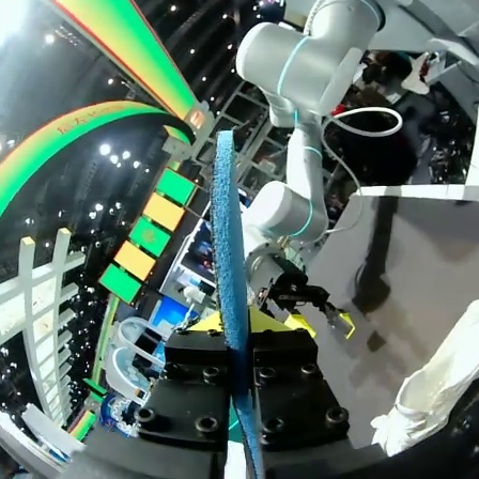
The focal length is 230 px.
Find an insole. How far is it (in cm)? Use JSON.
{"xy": [227, 271], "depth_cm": 8.0}
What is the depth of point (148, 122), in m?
5.43
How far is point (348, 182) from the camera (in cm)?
222.6
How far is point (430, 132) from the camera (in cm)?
147.5
